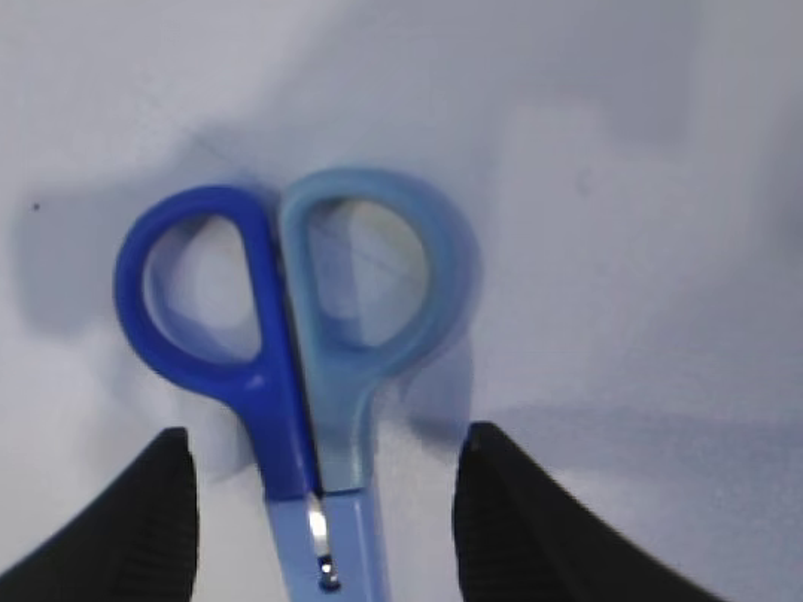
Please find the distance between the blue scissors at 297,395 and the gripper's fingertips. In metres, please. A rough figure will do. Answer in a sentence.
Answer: The gap from the gripper tips to the blue scissors at 297,395 is around 0.01 m.
